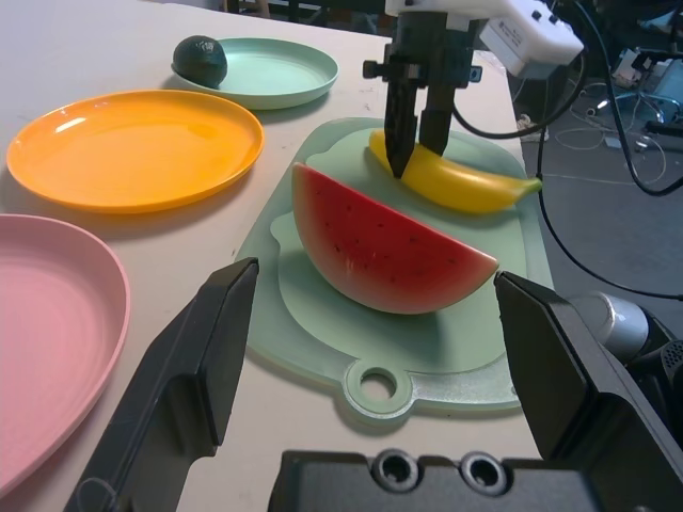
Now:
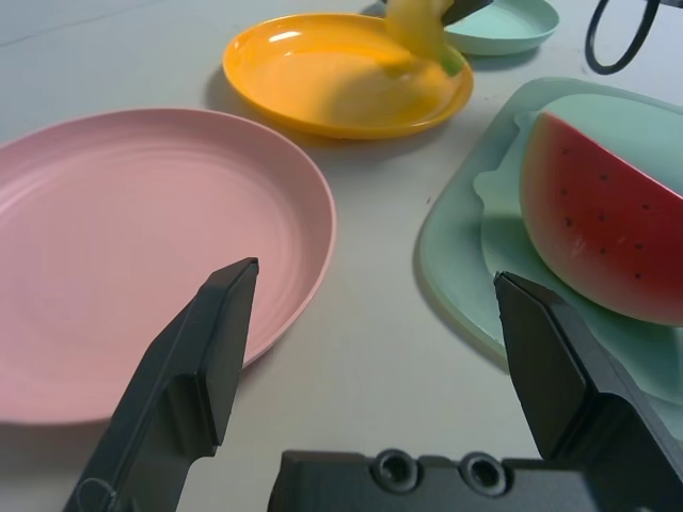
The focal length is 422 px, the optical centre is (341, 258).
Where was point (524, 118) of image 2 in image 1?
[315, 160]
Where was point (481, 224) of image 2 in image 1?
[278, 263]
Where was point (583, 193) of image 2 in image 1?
[339, 223]
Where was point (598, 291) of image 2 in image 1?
[373, 299]
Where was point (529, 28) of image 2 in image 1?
[319, 78]
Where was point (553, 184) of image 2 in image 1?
[317, 220]
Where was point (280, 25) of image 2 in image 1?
[65, 113]
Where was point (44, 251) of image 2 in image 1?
out of view
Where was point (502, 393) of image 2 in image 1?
[307, 409]
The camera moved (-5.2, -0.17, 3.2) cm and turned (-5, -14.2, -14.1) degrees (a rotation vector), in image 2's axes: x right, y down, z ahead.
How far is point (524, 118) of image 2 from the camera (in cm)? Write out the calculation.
In image 1: (315, 160)
Lens distortion: small
With the camera's turn undone = (315, 160) rotated by (5, 14.2, 14.1) degrees = (451, 127)
Shift in x = 451 − 524 = -73 px
Pixels from centre = 451 − 341 = 110 px
Depth = (focal length × move right − pixels from centre × move ahead) ÷ shift = (422 × (-5.2) − 110 × 3.2) ÷ (-73) = (-2194.4 − 352) ÷ (-73) = -2546.4 ÷ (-73) = 34.9 cm
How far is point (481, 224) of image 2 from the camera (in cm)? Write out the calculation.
In image 1: (278, 263)
Lens distortion: small
With the camera's turn undone = (278, 263) rotated by (5, 14.2, 14.1) degrees = (387, 224)
Shift in x = 387 − 481 = -94 px
Pixels from centre = 387 − 341 = 46 px
Depth = (focal length × move right − pixels from centre × move ahead) ÷ shift = (422 × (-5.2) − 46 × 3.2) ÷ (-94) = (-2194.4 − 147.2) ÷ (-94) = -2341.6 ÷ (-94) = 24.9 cm
